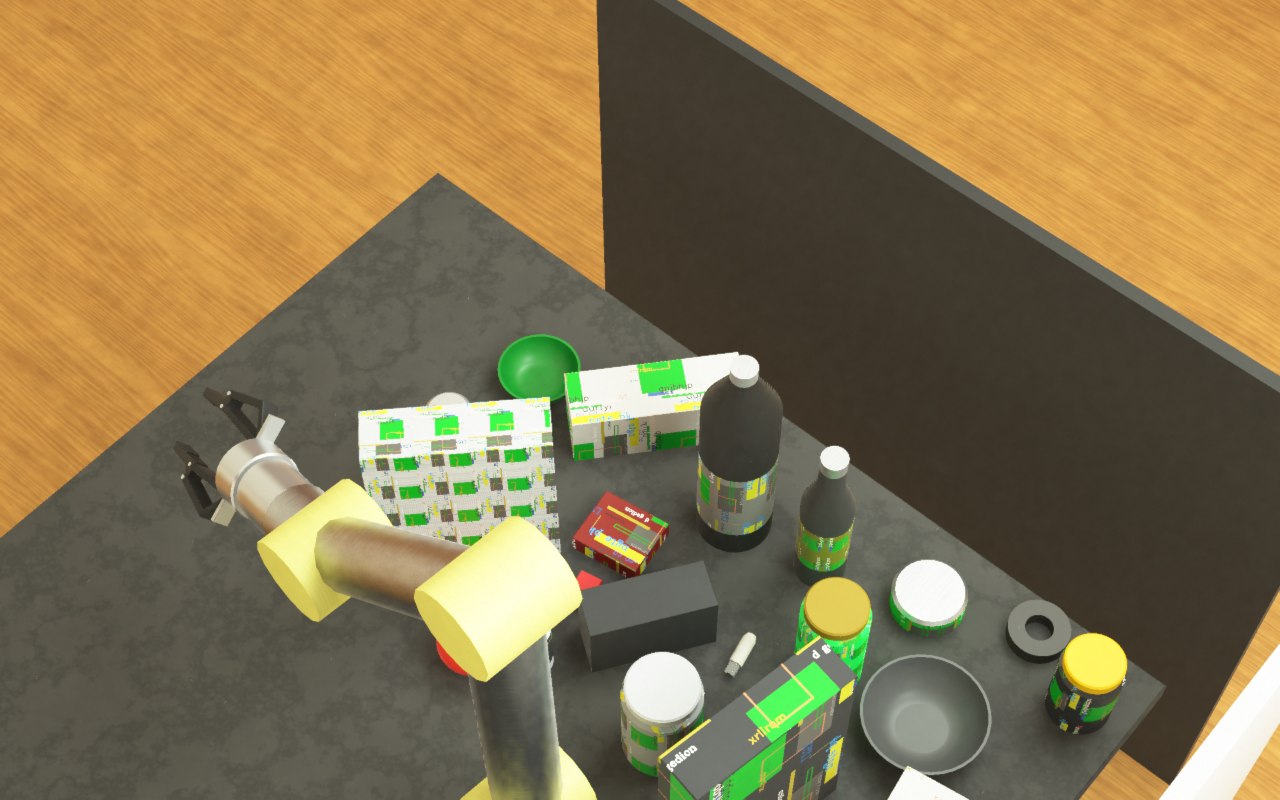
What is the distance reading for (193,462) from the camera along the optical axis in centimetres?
205.1

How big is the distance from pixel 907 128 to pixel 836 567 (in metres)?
1.698

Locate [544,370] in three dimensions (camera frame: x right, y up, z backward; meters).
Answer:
(-0.116, 0.036, -2.451)

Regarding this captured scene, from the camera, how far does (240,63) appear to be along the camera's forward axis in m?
3.877

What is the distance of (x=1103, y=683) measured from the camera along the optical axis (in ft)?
6.886

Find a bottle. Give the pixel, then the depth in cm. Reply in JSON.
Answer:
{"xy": [738, 458], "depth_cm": 214.7}

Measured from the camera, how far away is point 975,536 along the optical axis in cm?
296.6

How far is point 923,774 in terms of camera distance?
212.5 centimetres

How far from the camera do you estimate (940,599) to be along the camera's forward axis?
2242 millimetres

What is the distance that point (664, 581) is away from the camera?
2196 mm

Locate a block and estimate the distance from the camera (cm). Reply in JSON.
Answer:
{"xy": [648, 615], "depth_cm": 217.3}

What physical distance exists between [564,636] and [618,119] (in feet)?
2.995

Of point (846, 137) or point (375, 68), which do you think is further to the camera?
point (375, 68)

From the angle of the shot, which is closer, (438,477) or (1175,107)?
(438,477)

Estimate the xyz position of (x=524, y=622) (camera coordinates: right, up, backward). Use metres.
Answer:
(-0.090, -0.174, -1.584)

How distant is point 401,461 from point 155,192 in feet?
6.024

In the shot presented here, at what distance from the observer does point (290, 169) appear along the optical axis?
146.89 inches

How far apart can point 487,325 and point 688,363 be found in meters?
0.280
